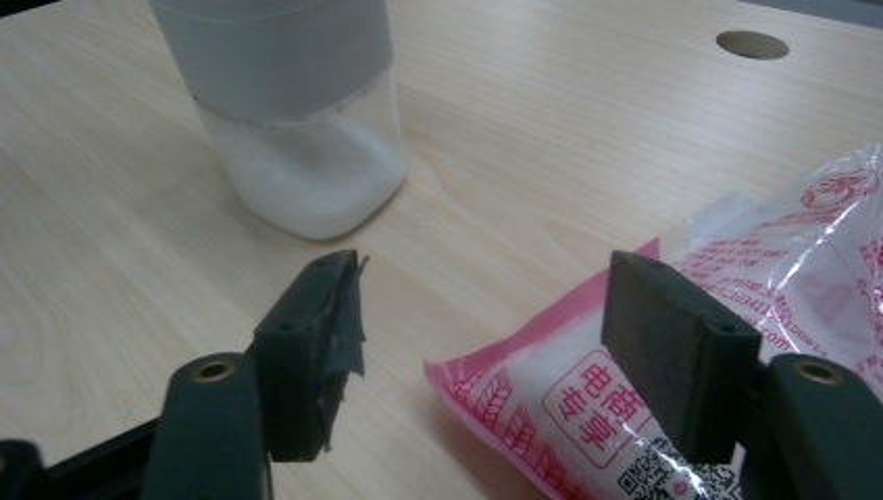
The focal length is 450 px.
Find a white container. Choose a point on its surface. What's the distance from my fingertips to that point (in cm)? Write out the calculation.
Where the fingertips would meet: pixel (476, 276), depth ~ 11.2 cm
White container: pixel (284, 61), depth ~ 14.8 cm
Forward = object depth - fingertip depth = 14.8 - 11.2 = 3.6 cm
Right of the fingertips ~ -6.0 cm
Down from the fingertips ~ -6.8 cm
Distance = sqrt(forward**2 + right**2 + down**2) = sqrt(3.6**2 + (-6.0)**2 + (-6.8)**2) = 9.8 cm
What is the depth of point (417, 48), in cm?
34.7
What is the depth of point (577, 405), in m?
0.122
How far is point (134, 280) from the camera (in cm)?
20.4
